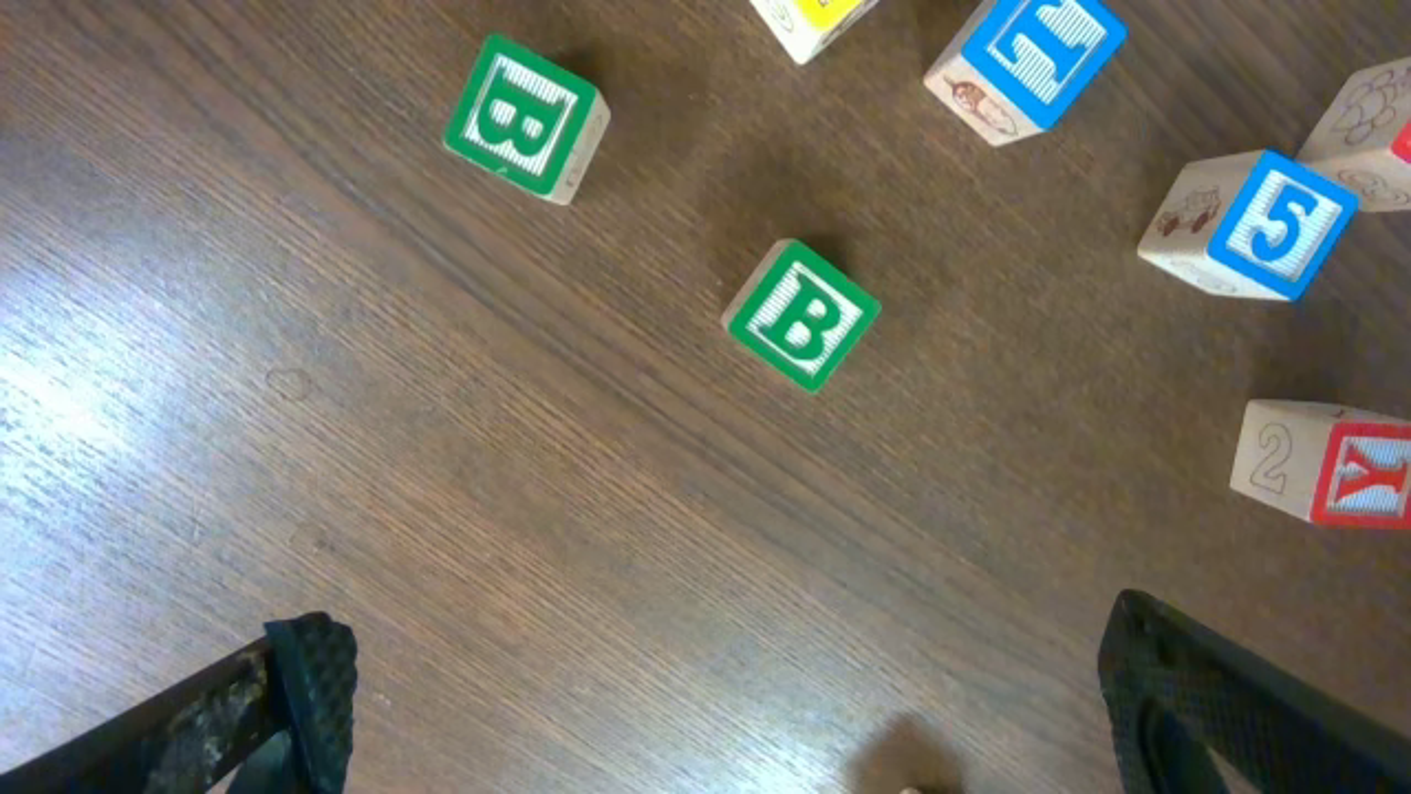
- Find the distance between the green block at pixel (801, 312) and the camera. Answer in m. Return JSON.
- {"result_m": 0.187}
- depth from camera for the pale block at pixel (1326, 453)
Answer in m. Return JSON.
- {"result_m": 0.196}
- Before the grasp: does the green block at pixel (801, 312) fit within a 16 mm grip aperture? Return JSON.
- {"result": false}
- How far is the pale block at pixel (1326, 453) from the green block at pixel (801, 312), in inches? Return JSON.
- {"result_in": 6.0}
